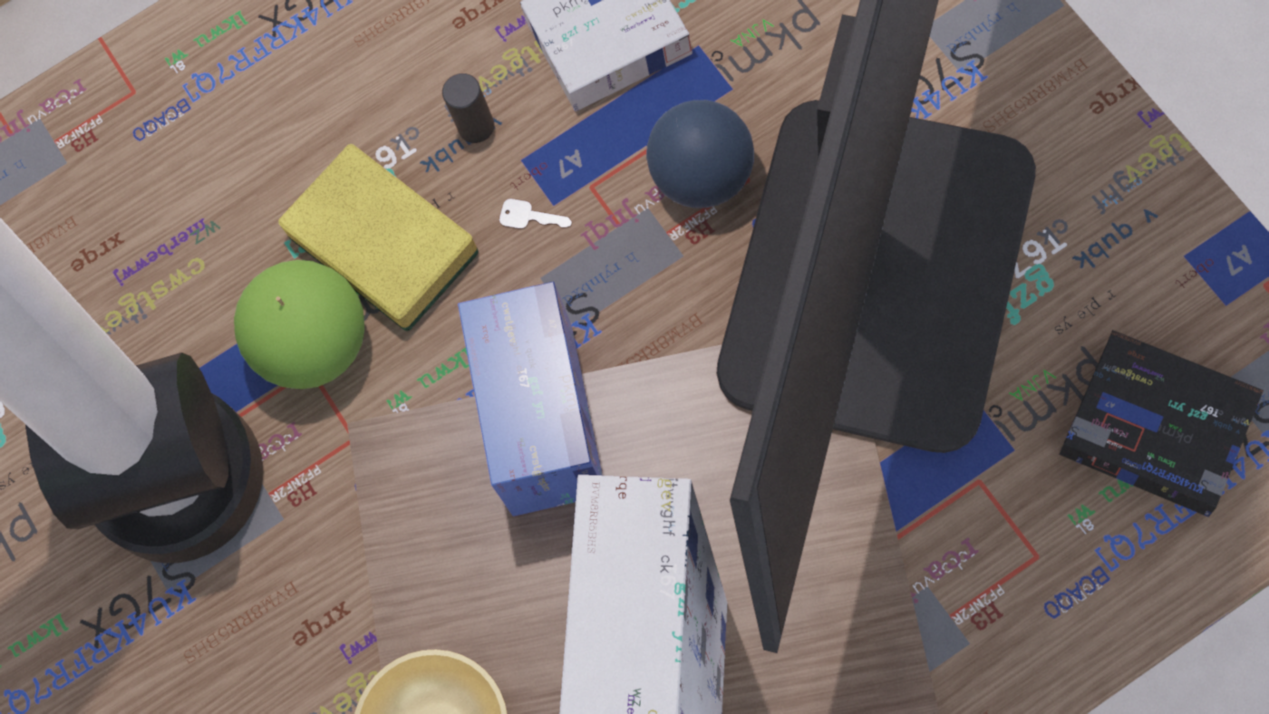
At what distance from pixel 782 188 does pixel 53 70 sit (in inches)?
20.86

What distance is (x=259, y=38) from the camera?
1296 mm

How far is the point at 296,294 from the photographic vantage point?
114.7 centimetres

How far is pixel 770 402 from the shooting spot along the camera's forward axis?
700 millimetres

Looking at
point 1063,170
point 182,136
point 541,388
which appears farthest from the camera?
point 182,136

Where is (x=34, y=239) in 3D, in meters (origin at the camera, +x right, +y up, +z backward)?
(-0.413, 0.081, -1.264)

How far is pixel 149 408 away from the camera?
3.469 ft

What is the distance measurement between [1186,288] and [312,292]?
1.816 feet

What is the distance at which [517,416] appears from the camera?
110.0cm

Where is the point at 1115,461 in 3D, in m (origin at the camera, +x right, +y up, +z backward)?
(0.291, -0.063, -1.110)

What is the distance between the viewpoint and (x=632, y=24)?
123.5cm

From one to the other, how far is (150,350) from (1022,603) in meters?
0.593

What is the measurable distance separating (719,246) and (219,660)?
0.416 metres

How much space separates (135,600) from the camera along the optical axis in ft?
3.848

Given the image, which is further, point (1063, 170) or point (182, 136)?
point (182, 136)

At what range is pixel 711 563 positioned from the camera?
3.240ft

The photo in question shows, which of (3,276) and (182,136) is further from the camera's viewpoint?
(182,136)
